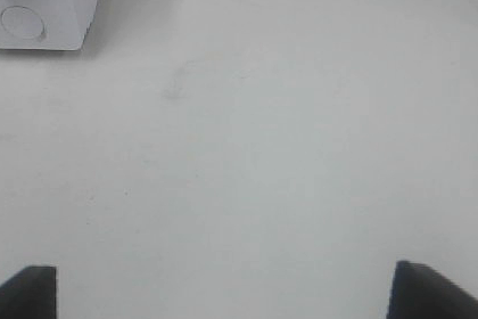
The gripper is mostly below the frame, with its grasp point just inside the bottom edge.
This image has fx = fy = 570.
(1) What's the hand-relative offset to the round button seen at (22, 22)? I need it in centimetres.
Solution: left by 16.3 cm, then up by 0.6 cm, then forward by 40.0 cm
